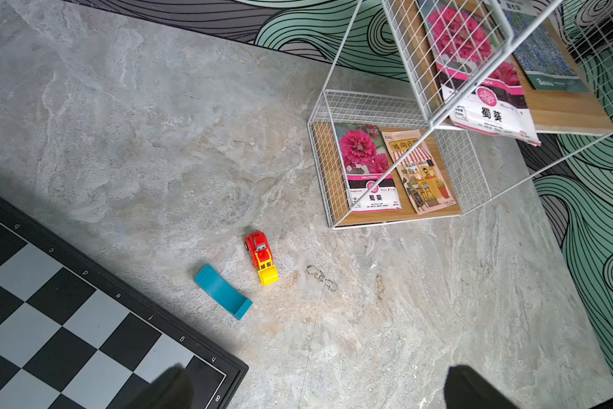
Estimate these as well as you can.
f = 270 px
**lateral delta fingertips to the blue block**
Measured left/right from the fingertips, the blue block sits 11.8 centimeters to the left.

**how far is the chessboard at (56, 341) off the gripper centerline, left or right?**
The lateral offset of the chessboard from the gripper fingertips is 25.4 centimeters to the left.

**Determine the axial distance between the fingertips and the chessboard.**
Ignoring sideways offset, the chessboard is ahead of the fingertips along the approach axis by 12.3 centimeters.

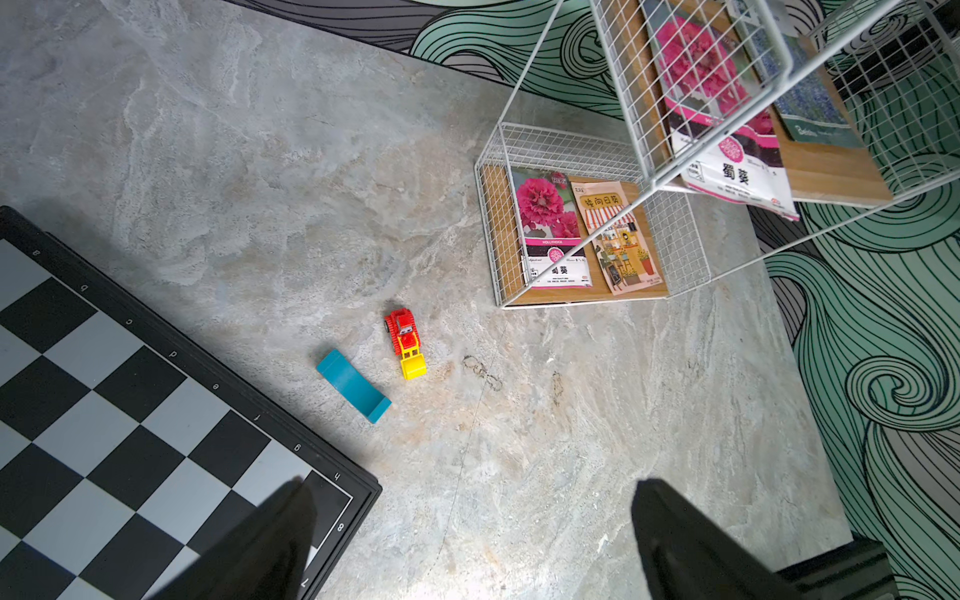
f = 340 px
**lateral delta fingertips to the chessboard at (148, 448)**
Measured left/right from the fingertips, the chessboard sits 24.2 centimeters to the left.

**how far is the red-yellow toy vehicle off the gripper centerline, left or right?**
The lateral offset of the red-yellow toy vehicle from the gripper fingertips is 7.5 centimeters to the left.

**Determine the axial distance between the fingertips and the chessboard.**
Ignoring sideways offset, the chessboard is ahead of the fingertips along the approach axis by 11.6 centimeters.

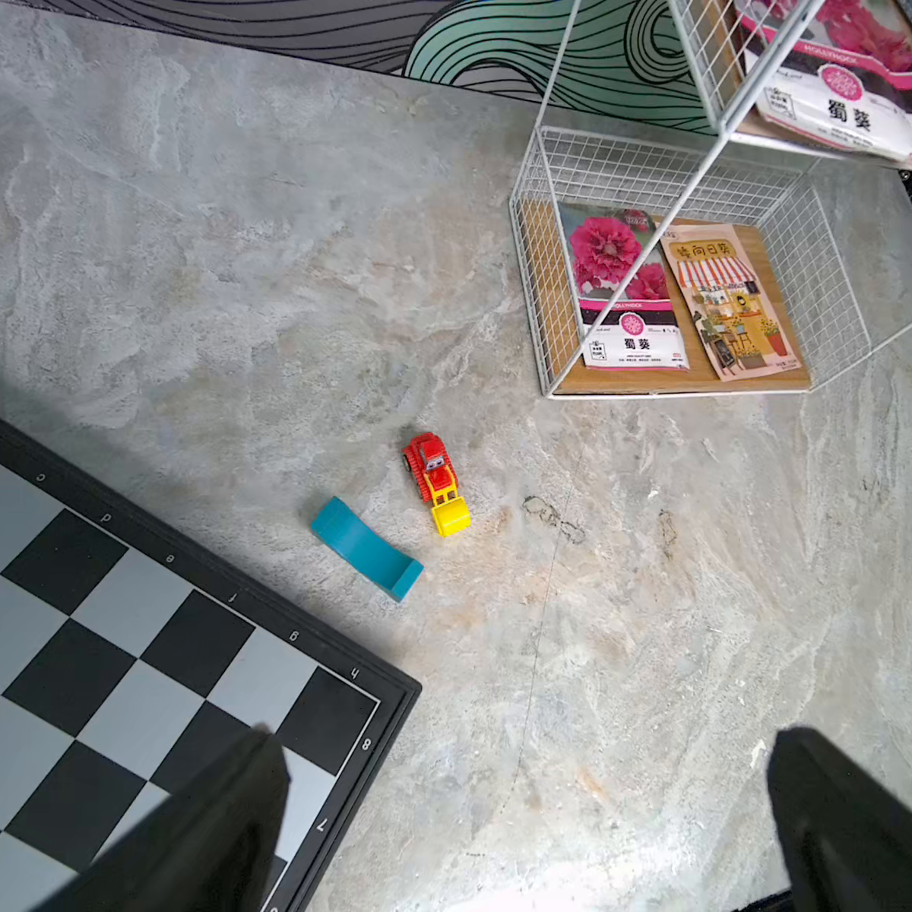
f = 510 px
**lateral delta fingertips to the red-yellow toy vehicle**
Measured left/right from the fingertips, the red-yellow toy vehicle sits 7.1 centimeters to the left.

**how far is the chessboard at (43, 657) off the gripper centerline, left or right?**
The lateral offset of the chessboard from the gripper fingertips is 24.7 centimeters to the left.

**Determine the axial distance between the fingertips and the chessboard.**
Ignoring sideways offset, the chessboard is ahead of the fingertips along the approach axis by 12.9 centimeters.

